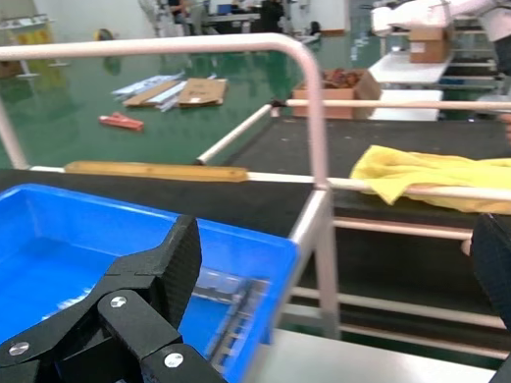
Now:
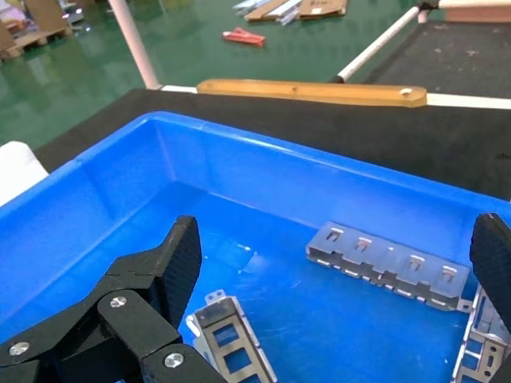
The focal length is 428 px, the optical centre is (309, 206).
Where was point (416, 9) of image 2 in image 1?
[269, 106]
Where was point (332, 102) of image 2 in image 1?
[178, 179]
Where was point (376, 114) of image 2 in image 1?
[209, 187]
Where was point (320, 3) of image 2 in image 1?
[198, 93]
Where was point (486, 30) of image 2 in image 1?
hidden
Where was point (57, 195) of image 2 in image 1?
out of view
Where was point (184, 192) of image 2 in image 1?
[47, 245]
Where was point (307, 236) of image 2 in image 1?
hidden
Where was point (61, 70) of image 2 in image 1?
out of view
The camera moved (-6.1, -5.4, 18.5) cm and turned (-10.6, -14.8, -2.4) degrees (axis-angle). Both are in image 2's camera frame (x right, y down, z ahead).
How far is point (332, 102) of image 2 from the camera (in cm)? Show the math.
In image 1: (178, 179)
Lens distortion: small
Corrected for the turn = (178, 179) rotated by (10.6, 14.8, 2.4) degrees = (293, 97)
Shift in x = 293 − 332 = -39 px
Pixels from centre = 293 − 309 = -16 px
Depth = (focal length × move right − pixels from centre × move ahead) ÷ shift = (428 × (-6.1) − (-16) × 18.5) ÷ (-39) = (-2610.8 − (-296)) ÷ (-39) = -2314.8 ÷ (-39) = 59.4 cm
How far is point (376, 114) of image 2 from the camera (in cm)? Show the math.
In image 1: (209, 187)
Lens distortion: small
Corrected for the turn = (209, 187) rotated by (10.6, 14.8, 2.4) degrees = (323, 105)
Shift in x = 323 − 376 = -53 px
Pixels from centre = 323 − 309 = 14 px
Depth = (focal length × move right − pixels from centre × move ahead) ÷ shift = (428 × (-6.1) − 14 × 18.5) ÷ (-53) = (-2610.8 − 259) ÷ (-53) = -2869.8 ÷ (-53) = 54.1 cm
